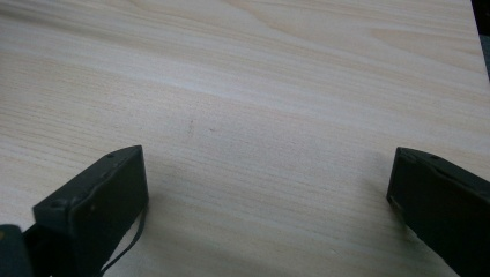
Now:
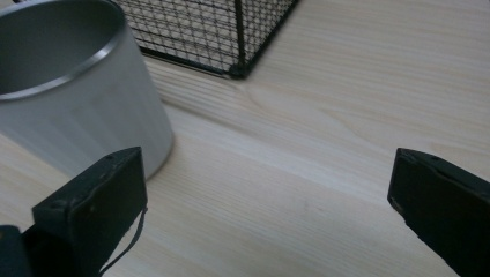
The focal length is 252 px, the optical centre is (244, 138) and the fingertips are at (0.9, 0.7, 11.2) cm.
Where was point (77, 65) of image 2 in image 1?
out of view
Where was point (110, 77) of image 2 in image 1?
out of view
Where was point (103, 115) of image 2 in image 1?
out of view
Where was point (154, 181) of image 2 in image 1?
out of view
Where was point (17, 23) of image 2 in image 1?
out of view
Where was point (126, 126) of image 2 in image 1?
out of view
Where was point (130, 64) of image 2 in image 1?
out of view
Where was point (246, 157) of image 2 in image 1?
[108, 72]
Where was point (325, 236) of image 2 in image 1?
[218, 165]
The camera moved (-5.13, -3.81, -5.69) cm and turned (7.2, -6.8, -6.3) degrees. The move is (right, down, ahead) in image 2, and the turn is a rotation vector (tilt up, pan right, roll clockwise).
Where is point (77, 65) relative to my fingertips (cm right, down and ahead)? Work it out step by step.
Same point in image 1: out of view, so can't triangulate
Estimated depth: about 16.4 cm
Right of the camera = (x - centre x) * depth / focal length = (77 - 244) * 16.4 / 252 = -10.9 cm
Down from the camera = (y - centre y) * depth / focal length = (65 - 138) * 16.4 / 252 = -4.8 cm
From the fingertips = (right, down, depth) - fingertips = (-10.9, -4.8, 16.4) - (0.9, 0.7, 11.2) = (-11.8, -5.5, 5.2) cm
Is that point where the fingertips would close? no
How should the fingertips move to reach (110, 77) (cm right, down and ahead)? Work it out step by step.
Same point in image 1: out of view, so can't triangulate
Estimated depth: about 12.1 cm
Right of the camera = (x - centre x) * depth / focal length = (110 - 244) * 12.1 / 252 = -6.4 cm
Down from the camera = (y - centre y) * depth / focal length = (77 - 138) * 12.1 / 252 = -2.9 cm
From the fingertips = (right, down, depth) - fingertips = (-6.4, -2.9, 12.1) - (0.9, 0.7, 11.2) = (-7.3, -3.6, 0.9) cm
Is that point where the fingertips would close? no
